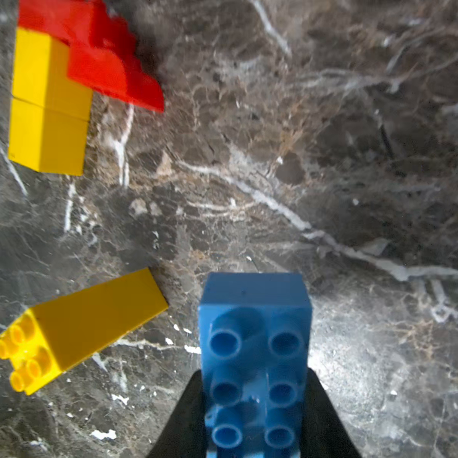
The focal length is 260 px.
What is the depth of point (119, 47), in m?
0.157
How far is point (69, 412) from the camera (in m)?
0.241
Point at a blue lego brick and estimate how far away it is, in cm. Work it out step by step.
Pixel: (254, 307)
Opposite edges: (202, 365), (306, 365)
Apparent size = 306 - 202 = 104 px
Actual size ≈ 3.0 cm
Depth = focal length · actual size / apparent size = 260 · 3.0 / 104 = 7.5 cm
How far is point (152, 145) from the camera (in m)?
0.175
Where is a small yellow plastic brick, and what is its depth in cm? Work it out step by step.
Pixel: (71, 326)
Opposite edges: (60, 297), (95, 352)
Apparent size = √((95 - 60)² + (352 - 297)²) = 65 px
Actual size ≈ 3.1 cm
Depth = focal length · actual size / apparent size = 260 · 3.1 / 65 = 12.4 cm
